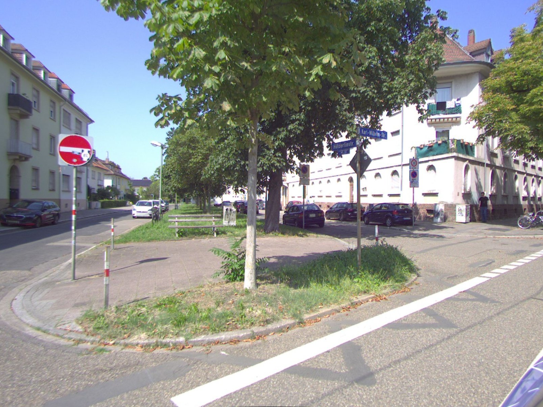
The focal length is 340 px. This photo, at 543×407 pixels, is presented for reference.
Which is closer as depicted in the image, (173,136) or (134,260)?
(134,260)

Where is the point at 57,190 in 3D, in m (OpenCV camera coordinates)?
(-21.20, -1.27, 33.39)

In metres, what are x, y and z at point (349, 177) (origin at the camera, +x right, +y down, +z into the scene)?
(7.77, -2.51, 33.71)

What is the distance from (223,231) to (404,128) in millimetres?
17875

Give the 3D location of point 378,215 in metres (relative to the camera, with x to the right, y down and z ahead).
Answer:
(6.70, 0.70, 21.07)

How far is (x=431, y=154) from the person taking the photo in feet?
73.1

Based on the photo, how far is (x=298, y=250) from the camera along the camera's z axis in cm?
988

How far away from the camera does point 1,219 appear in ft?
59.4

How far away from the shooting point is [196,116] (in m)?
5.20

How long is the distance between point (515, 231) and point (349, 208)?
11.0 m

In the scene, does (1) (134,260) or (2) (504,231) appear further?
(2) (504,231)

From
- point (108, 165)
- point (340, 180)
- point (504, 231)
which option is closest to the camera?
point (504, 231)

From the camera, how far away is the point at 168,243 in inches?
428

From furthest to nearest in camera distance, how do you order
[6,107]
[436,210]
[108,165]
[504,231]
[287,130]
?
[108,165] > [6,107] > [436,210] > [504,231] > [287,130]

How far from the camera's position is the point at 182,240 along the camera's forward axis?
11579mm

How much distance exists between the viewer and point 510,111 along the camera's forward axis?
1659 centimetres

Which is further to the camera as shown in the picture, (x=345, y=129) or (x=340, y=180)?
(x=340, y=180)

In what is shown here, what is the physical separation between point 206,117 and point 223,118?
347mm

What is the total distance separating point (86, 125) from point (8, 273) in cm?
4087

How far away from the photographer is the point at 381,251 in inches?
302

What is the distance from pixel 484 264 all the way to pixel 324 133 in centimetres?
683

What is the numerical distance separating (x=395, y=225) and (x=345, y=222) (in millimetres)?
5000

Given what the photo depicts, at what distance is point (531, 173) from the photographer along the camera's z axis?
31.6 metres
